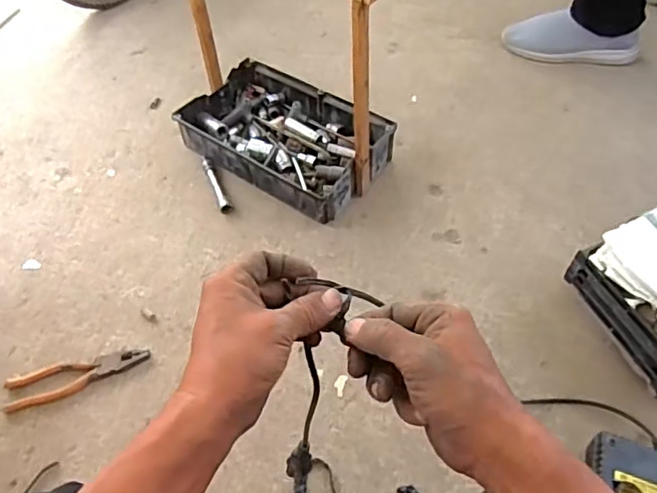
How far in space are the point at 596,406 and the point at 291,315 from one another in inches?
21.79

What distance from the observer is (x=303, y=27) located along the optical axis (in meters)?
1.236

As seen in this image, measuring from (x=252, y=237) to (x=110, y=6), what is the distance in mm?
776

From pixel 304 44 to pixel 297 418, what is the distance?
0.803 meters

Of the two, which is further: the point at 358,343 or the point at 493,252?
the point at 493,252

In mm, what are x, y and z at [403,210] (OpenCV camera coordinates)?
(124, -61, 932)

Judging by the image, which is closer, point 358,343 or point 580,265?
point 358,343

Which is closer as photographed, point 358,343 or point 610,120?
point 358,343

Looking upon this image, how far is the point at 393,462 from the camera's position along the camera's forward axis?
71.4cm

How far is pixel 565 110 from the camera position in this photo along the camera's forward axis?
3.377 feet

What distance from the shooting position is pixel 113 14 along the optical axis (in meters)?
1.275

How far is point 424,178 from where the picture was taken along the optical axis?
96.6 cm

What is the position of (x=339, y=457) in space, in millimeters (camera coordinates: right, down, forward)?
(13, 260, 718)

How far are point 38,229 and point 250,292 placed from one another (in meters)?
0.679

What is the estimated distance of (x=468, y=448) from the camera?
342mm

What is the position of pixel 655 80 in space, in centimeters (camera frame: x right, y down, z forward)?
(62.6, -31.9, 106.6)

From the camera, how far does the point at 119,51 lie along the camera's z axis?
3.875ft

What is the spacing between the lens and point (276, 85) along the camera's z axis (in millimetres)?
1072

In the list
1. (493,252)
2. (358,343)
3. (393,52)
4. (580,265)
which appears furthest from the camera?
(393,52)

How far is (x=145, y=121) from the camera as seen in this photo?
1.063 m

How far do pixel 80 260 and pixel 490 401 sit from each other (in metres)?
0.731

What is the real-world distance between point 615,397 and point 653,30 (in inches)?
31.37

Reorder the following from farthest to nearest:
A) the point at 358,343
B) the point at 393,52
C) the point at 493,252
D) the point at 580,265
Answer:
1. the point at 393,52
2. the point at 493,252
3. the point at 580,265
4. the point at 358,343
